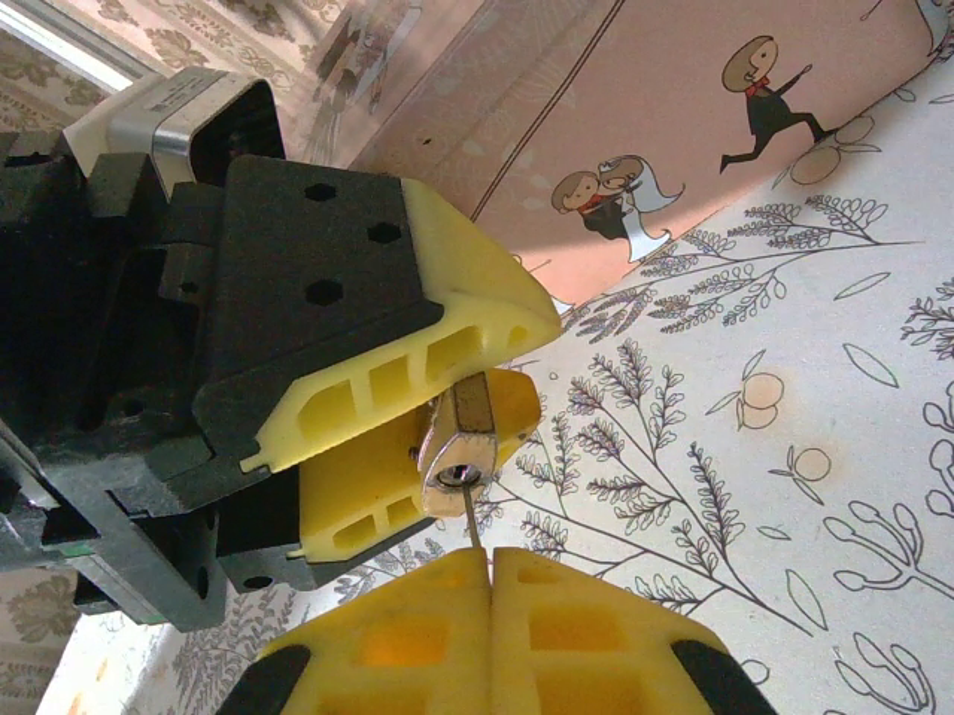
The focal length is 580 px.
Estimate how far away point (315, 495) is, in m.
0.121
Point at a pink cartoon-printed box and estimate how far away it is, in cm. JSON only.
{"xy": [588, 127], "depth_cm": 14.5}
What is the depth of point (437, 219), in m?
0.105
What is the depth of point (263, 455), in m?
0.091
